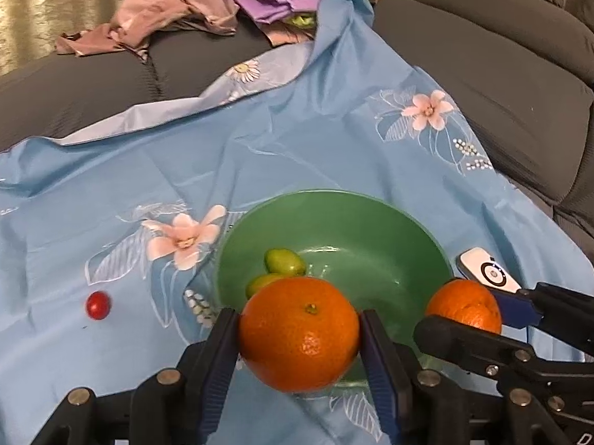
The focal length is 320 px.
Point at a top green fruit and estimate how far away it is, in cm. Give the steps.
Location: (283, 262)
Opposite edges: (264, 262), (304, 262)
Apparent span = 304 - 264 = 40 px
Physical span ≈ 4.0 cm
Distance from the camera = focal length × physical span / apparent span = 320 × 4.0 / 40 = 32.0 cm
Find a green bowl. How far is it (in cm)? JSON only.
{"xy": [354, 241], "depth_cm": 34.2}
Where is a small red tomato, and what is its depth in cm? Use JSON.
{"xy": [97, 306], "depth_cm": 26.6}
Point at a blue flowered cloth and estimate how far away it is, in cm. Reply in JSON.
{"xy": [32, 220], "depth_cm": 33.4}
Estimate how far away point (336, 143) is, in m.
0.56
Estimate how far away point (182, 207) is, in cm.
38.1
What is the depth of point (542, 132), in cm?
54.4
